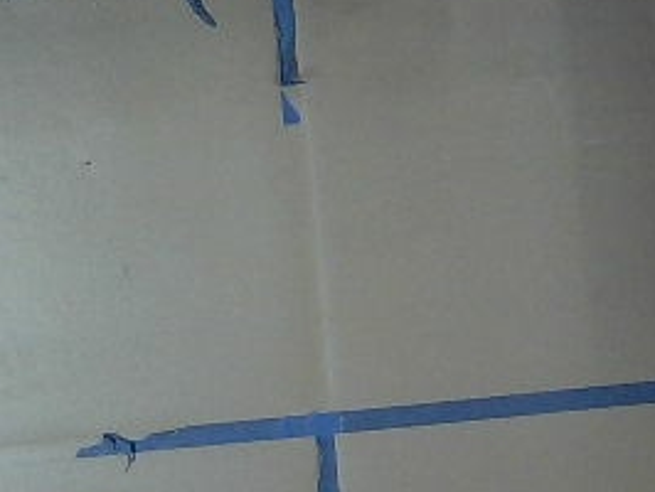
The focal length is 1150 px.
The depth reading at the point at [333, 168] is 51.0 cm.
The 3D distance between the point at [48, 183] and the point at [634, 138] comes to 26.1 cm.
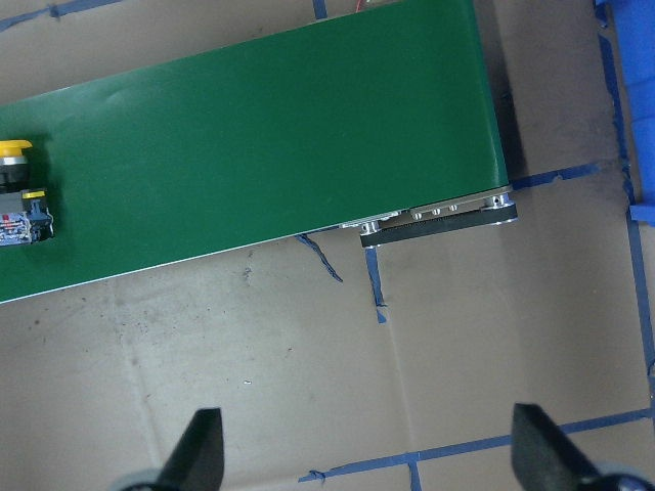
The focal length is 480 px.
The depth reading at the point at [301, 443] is 46.9 cm.
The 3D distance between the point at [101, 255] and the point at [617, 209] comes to 45.0 cm.
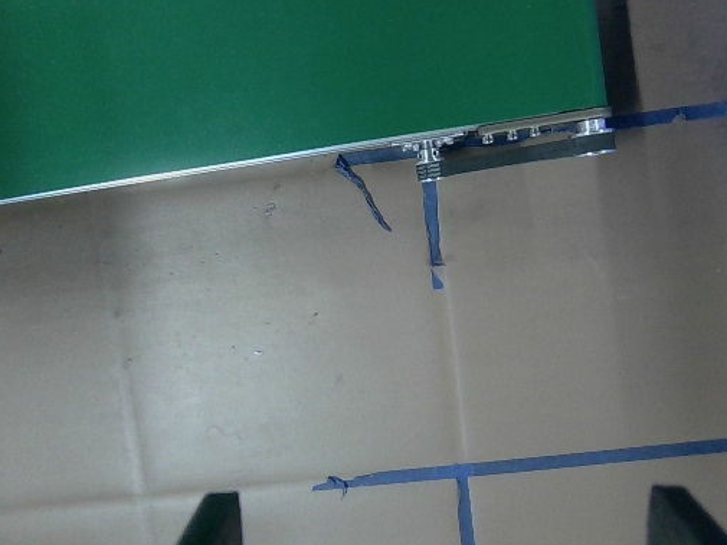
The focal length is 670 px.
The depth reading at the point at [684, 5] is 44.9 cm.
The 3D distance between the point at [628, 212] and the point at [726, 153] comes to 7.8 cm.
